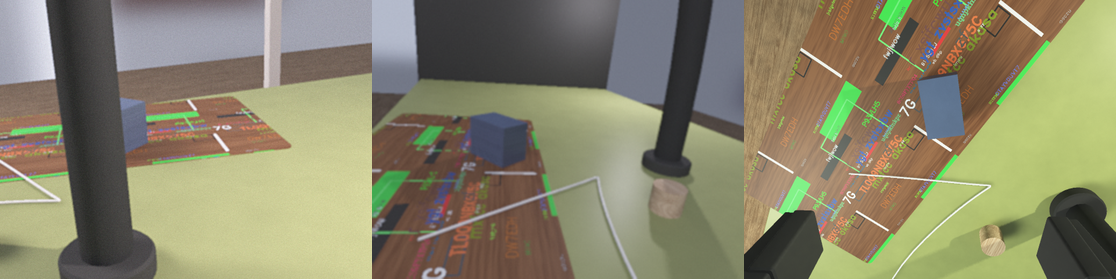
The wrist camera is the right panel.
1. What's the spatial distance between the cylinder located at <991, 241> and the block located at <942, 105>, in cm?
Approx. 28.2 cm
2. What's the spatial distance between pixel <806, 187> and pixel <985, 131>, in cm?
Approx. 38.1 cm
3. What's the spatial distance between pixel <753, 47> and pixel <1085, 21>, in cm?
Approx. 144.0 cm
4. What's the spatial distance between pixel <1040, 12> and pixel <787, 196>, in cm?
Approx. 57.6 cm
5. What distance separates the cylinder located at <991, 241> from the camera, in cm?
Approx. 42.9 cm
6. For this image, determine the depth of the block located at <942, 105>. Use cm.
Approx. 31.7 cm
